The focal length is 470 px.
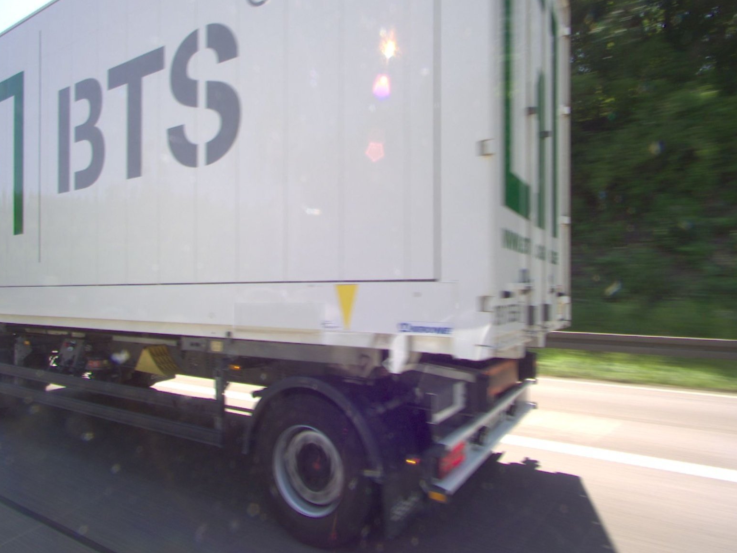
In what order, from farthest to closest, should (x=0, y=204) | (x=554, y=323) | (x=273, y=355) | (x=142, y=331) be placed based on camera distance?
(x=0, y=204)
(x=142, y=331)
(x=273, y=355)
(x=554, y=323)

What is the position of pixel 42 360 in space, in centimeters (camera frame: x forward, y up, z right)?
(502, -89, -356)

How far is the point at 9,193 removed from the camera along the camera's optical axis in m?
4.60

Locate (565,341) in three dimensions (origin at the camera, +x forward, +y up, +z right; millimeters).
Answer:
(2011, -266, 837)

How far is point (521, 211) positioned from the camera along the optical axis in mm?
2131

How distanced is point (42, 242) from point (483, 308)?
162 inches

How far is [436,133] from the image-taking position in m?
2.35

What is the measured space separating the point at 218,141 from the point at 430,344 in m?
1.93

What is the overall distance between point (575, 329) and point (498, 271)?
0.40 m

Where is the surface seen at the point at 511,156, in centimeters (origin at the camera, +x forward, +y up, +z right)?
(217, 53, 65)

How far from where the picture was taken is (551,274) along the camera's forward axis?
2053 millimetres

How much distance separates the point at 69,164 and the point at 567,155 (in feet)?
13.2

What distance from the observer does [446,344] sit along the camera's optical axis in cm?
227

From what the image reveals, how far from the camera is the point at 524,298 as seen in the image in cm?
211

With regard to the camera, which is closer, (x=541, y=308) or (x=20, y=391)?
(x=541, y=308)

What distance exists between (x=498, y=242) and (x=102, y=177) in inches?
127

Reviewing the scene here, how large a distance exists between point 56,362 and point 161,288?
1871mm

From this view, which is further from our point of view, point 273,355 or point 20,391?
point 20,391

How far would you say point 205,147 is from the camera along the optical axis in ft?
10.4

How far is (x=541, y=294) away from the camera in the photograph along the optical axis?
2.07 m

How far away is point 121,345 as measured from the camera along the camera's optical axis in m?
4.39

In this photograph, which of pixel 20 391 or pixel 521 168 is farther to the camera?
pixel 20 391

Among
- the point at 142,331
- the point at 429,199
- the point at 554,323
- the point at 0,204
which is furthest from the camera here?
the point at 0,204
